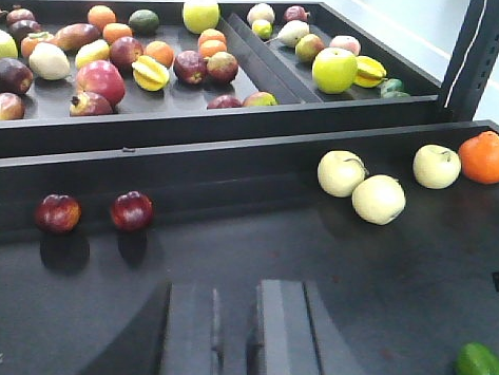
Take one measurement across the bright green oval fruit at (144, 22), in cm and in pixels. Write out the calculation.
Physical size: about 8.5 cm
Opposite edges: (128, 22), (158, 22)
Apparent size = 158 - 128 = 30 px
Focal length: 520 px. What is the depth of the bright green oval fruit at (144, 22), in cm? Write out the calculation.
Depth = focal length * physical size / apparent size = 520 * 8.5 / 30 = 147.3 cm
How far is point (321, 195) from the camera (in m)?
0.92
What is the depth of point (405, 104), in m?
1.10
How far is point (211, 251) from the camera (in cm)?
77.4
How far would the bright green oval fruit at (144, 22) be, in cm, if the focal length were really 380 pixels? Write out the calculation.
Depth = focal length * physical size / apparent size = 380 * 8.5 / 30 = 107.7 cm
